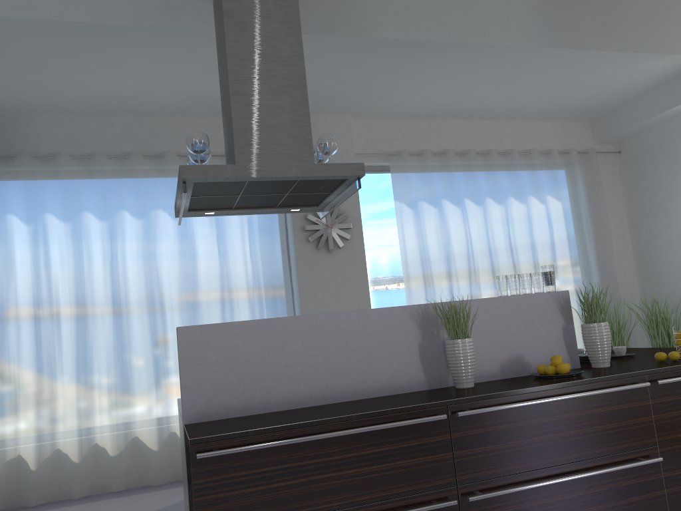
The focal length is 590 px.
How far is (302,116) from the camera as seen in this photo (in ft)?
10.4

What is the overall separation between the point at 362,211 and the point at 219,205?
3074 mm

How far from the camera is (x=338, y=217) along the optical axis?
6086mm

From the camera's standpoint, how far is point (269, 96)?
313 cm

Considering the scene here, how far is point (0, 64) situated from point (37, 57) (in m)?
0.32

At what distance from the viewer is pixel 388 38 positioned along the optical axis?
415 cm

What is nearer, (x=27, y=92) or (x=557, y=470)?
(x=557, y=470)

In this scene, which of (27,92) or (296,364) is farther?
(27,92)

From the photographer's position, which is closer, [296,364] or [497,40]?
[296,364]

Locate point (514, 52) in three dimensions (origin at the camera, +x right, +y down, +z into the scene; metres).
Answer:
(1.56, -1.81, 5.28)

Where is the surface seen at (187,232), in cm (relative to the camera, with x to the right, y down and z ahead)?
(-149, -22, 575)

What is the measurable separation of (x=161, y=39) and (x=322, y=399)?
10.0ft

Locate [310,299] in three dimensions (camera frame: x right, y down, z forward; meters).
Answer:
(-0.30, 0.44, 5.93)

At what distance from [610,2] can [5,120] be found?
5.18m

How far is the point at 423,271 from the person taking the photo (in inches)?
252

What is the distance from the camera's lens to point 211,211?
3728 mm

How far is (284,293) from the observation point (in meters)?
5.90

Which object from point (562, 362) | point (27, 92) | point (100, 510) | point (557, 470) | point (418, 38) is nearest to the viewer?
point (557, 470)

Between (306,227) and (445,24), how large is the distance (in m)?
2.55

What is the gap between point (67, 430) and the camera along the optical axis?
5.17m

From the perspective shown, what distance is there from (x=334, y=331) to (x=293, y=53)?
1.52 m

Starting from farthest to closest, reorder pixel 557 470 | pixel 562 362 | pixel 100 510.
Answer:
pixel 100 510 → pixel 562 362 → pixel 557 470

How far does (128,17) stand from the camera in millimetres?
3558
